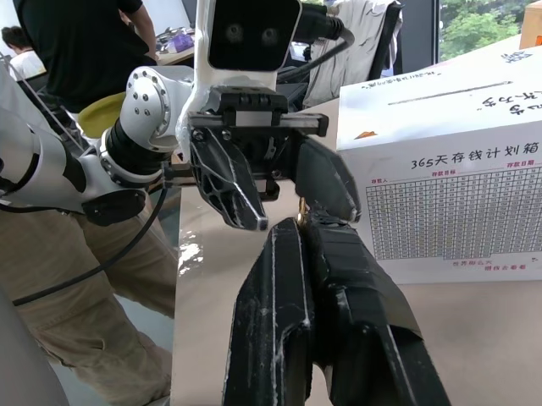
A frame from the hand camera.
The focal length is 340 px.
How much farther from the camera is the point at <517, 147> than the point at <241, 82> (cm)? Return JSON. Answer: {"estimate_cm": 3.0}
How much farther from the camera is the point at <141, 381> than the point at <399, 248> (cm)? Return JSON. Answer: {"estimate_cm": 54.4}
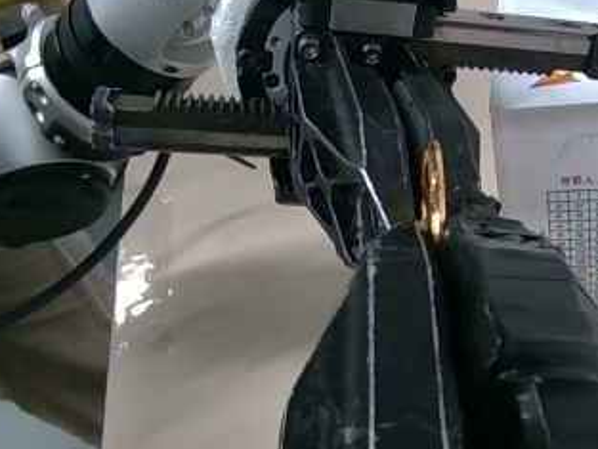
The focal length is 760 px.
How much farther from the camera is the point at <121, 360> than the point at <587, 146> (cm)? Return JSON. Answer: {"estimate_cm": 15.8}
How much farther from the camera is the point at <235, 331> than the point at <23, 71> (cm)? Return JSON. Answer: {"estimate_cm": 5.8}
